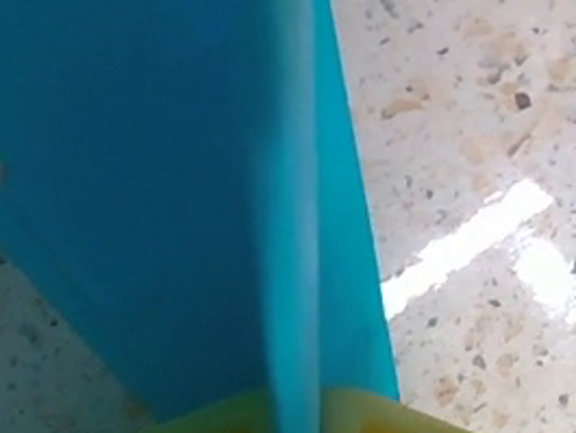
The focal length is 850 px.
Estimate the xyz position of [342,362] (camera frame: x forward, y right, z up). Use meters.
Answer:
(0.099, 0.006, -0.016)

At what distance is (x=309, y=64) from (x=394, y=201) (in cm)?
1.9

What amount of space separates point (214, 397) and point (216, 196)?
0.072ft

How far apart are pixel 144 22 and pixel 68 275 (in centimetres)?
2.7

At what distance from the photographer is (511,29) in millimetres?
97

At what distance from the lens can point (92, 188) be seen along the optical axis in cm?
8.6

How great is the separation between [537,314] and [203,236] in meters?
0.044

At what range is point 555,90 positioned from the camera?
0.100 metres

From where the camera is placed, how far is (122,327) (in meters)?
0.090

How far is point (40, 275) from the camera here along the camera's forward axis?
8.7cm

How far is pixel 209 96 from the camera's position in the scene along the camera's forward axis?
0.087 meters

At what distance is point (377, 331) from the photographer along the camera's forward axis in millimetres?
99

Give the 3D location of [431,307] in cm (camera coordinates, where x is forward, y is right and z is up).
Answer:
(10.1, 1.7, -1.0)

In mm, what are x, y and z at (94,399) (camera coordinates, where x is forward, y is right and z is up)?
(91, -20, -19)

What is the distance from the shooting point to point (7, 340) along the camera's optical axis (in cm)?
8.8

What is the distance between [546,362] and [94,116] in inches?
2.47

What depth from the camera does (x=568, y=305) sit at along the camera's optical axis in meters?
0.106
